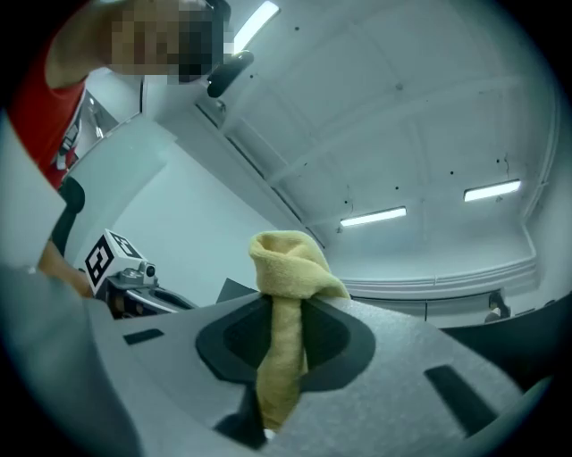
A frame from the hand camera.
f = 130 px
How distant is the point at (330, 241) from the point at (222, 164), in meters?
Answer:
Approx. 3.73 m
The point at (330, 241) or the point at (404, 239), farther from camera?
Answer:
The point at (330, 241)
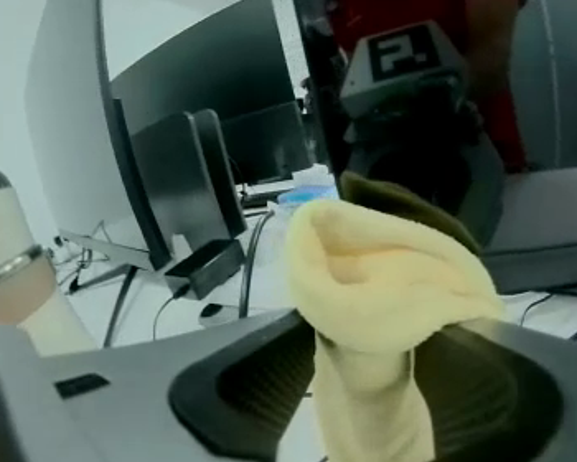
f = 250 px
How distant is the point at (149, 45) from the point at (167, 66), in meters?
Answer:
Approx. 2.02 m
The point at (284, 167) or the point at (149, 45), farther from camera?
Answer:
The point at (149, 45)
